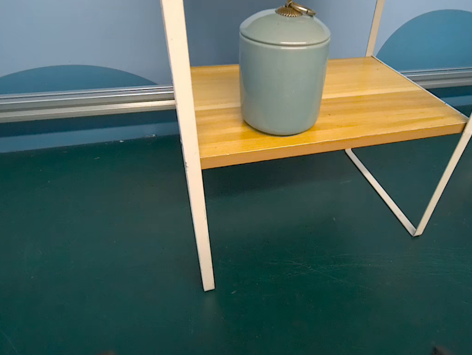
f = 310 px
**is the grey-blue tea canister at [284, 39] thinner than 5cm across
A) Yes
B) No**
B)

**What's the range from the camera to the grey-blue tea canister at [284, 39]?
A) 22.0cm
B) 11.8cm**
A)

